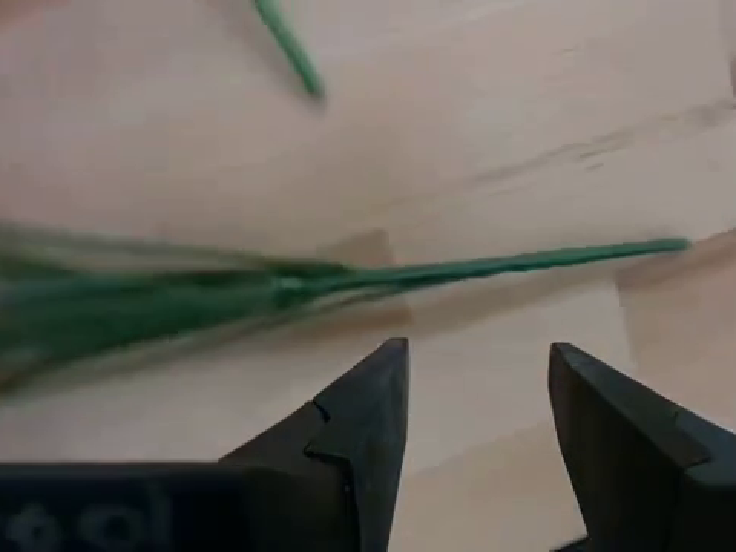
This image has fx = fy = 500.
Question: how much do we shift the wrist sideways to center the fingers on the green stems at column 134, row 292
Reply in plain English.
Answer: The TCP must translate sideways to align with the green stems at column 134, row 292, by 0.094 metres to the left.

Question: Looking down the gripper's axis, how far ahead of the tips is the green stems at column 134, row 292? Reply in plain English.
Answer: The approach depth from the fingertips to the green stems at column 134, row 292 is about 0.029 metres.

